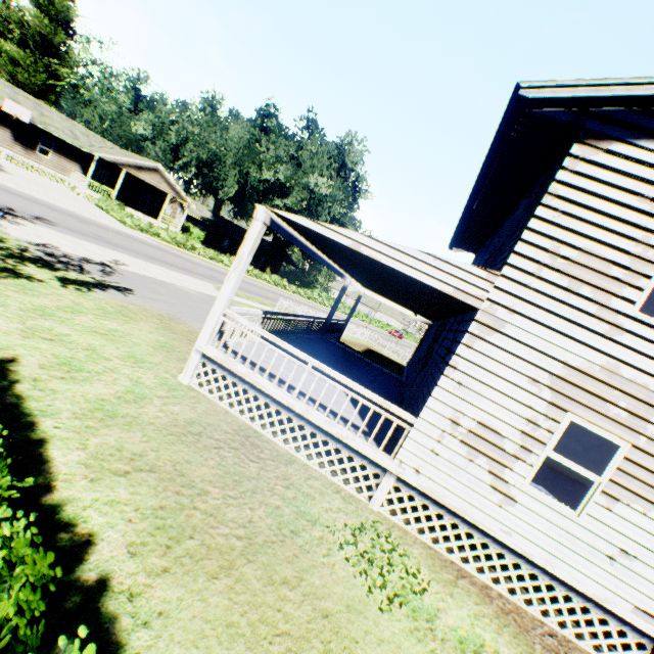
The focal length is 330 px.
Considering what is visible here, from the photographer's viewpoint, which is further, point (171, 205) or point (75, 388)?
point (171, 205)

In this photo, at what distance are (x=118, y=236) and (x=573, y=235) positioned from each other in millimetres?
24924

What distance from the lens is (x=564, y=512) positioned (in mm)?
5695

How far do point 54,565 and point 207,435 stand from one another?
309 cm

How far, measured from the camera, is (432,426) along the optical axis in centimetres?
627

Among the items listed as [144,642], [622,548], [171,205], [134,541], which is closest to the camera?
[144,642]

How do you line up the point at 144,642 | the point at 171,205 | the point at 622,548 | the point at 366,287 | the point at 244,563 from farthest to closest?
the point at 171,205 > the point at 366,287 > the point at 622,548 > the point at 244,563 > the point at 144,642

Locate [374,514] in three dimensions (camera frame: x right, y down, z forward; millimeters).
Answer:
(930, 3669, 6398)

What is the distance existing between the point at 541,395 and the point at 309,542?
15.2 ft

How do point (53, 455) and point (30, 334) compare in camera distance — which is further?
point (30, 334)

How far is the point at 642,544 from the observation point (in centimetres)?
543

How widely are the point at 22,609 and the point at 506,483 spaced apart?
665cm

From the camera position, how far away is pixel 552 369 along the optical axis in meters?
5.77

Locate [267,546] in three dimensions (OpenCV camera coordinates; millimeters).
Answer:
(-823, 3016, 4500)

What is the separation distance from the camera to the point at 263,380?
7227mm

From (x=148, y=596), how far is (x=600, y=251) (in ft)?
26.0

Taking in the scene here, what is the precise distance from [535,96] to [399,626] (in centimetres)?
821

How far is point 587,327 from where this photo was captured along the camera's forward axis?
222 inches

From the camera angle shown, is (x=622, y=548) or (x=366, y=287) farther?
(x=366, y=287)

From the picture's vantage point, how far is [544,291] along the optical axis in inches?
228

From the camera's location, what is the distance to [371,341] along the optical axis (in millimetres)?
35125

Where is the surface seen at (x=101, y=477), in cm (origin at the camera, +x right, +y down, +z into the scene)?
(-293, 196, 426)

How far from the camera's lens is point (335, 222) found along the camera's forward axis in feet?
139
